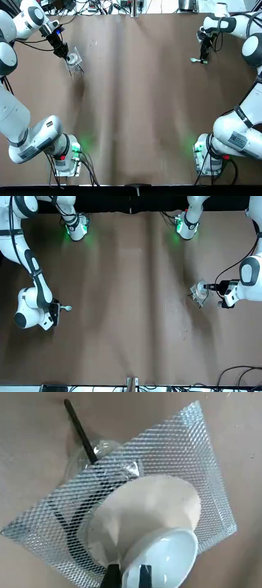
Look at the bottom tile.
Q: How far is the crucible near (167, 557) from the tool's pointing line, up or down, in the wrist camera image (centimetres)? Count up as positive.
A: 1.1
Q: How far should the hand move laterally to line up with the crucible near (167, 557) (centimetres)? Use signs: + is left.
A: -2.4
